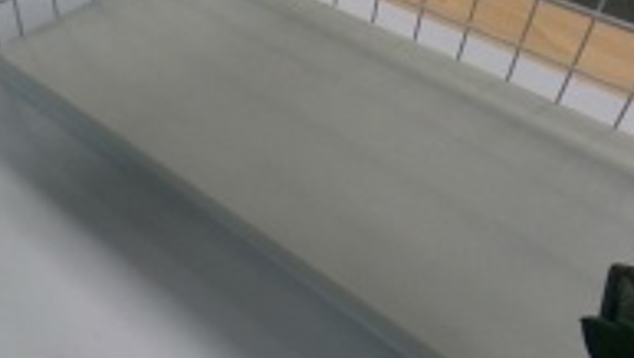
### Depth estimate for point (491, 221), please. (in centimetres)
29.7

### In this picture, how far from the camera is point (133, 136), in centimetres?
31.3

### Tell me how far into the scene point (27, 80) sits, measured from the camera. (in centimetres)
34.0

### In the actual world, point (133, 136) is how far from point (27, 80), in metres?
0.073

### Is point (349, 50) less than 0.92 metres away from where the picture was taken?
Yes

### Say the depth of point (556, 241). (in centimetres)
29.3

